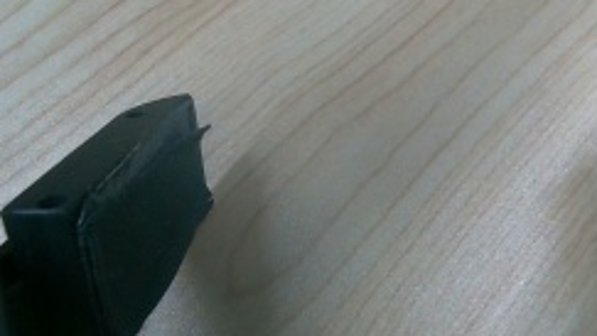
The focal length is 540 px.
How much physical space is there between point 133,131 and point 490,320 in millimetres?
67

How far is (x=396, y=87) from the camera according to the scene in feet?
0.362

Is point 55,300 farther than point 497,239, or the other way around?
point 497,239

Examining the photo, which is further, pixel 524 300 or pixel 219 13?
pixel 219 13

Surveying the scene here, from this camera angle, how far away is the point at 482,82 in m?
0.108

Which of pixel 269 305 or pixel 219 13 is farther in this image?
pixel 219 13

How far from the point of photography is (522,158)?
0.332 feet

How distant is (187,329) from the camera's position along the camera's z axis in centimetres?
10.0

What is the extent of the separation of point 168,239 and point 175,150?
0.014 metres

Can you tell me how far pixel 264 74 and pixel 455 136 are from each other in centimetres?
4.3

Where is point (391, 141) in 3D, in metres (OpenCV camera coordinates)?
(0.019, -0.005, 0.106)

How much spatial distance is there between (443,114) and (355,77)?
0.067ft

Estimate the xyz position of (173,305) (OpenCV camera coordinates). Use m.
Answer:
(-0.022, 0.025, 0.102)

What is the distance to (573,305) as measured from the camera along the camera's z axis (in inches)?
3.58

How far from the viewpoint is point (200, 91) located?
0.116 meters

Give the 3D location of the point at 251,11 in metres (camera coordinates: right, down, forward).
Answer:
(-0.010, -0.036, 0.122)

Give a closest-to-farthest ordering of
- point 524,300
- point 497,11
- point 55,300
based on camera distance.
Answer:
point 55,300, point 524,300, point 497,11

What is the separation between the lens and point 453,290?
95 mm

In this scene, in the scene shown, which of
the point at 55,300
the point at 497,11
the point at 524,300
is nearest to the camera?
the point at 55,300

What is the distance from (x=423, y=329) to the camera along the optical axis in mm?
94

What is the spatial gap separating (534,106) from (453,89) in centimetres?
1.7

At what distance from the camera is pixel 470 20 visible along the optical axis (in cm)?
11.3

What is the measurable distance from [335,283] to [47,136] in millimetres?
66
